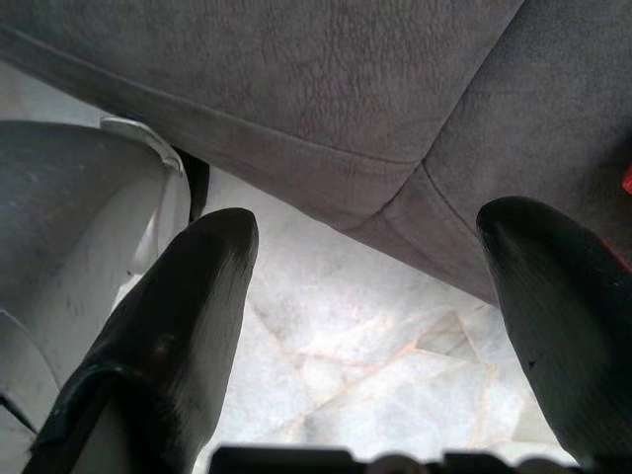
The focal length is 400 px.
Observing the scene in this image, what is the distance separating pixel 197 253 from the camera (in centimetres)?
7.1

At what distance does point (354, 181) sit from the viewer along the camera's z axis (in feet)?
0.776

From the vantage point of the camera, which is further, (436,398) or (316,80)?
(436,398)

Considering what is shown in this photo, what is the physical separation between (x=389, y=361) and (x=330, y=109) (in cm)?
58.5

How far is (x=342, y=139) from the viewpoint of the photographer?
0.685ft

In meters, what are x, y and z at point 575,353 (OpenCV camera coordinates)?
(0.043, 0.021, 0.065)

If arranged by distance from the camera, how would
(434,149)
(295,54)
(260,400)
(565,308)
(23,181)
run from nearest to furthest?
1. (565,308)
2. (23,181)
3. (295,54)
4. (434,149)
5. (260,400)

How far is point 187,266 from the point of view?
67 millimetres

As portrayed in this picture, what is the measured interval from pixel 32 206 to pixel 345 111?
13.5 centimetres

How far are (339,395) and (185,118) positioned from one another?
58.8 cm

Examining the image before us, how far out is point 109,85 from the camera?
0.738ft

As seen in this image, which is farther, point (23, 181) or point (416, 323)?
point (416, 323)

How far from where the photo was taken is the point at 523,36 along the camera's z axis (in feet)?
0.614

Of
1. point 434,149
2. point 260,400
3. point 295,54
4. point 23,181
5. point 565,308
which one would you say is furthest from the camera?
point 260,400

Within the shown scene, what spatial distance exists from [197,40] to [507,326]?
0.165 metres

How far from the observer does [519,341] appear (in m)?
0.083

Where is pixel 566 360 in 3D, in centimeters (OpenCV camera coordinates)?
(4.3, 2.3, 6.7)

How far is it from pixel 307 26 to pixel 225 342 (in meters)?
0.144

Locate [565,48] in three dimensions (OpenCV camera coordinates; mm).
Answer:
(120, -85, 190)

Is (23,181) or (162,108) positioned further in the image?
(162,108)

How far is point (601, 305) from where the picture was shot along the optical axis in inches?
2.39

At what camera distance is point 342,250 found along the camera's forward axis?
62.6 cm

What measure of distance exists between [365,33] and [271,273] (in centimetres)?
47.8
